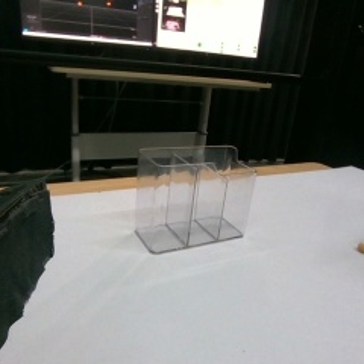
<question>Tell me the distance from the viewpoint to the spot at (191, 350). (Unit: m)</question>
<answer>Its depth is about 0.244 meters.</answer>
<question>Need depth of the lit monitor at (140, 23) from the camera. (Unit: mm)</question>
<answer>I'd estimate 1625 millimeters.</answer>
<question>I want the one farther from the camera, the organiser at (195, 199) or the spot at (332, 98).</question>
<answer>The more distant is the spot at (332, 98).</answer>
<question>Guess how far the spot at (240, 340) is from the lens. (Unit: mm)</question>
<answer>258 millimeters, roughly.</answer>
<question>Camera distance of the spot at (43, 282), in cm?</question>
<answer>Around 29.5 centimeters.</answer>
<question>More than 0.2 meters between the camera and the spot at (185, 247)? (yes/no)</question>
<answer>yes</answer>
